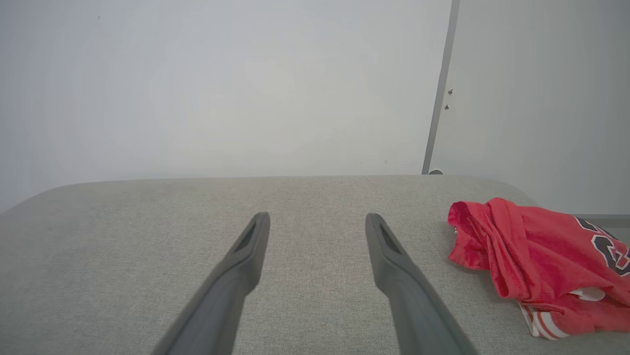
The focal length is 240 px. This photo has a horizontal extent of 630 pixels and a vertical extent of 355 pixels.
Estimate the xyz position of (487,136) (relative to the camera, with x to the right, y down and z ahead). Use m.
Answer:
(0.456, -0.108, 0.638)

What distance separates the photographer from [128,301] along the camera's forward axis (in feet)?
0.88

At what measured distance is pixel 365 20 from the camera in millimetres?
513

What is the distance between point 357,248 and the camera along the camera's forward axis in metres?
0.31

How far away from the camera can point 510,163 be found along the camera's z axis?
0.67m

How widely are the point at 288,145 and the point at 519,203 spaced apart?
502mm

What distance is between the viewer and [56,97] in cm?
60.1

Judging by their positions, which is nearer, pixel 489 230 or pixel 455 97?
pixel 489 230

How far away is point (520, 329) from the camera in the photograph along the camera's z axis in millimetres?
221

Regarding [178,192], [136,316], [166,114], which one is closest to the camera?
[136,316]

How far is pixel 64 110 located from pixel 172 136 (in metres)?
0.29

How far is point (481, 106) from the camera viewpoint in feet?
1.98

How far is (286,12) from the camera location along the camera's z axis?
0.51 meters

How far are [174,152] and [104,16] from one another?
0.33m

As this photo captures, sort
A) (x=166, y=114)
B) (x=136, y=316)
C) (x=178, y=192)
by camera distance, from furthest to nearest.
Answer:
(x=166, y=114)
(x=178, y=192)
(x=136, y=316)

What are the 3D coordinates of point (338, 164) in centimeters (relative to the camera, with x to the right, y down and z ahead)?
(6.7, -3.5, 67.5)

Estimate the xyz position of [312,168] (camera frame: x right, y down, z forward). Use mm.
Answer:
(-6, -24, 684)

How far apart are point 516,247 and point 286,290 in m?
0.24

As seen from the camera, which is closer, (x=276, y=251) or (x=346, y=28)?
(x=276, y=251)

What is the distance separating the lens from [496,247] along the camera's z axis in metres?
0.25

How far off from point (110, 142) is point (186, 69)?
1.032 feet

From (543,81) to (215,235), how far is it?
0.79 meters
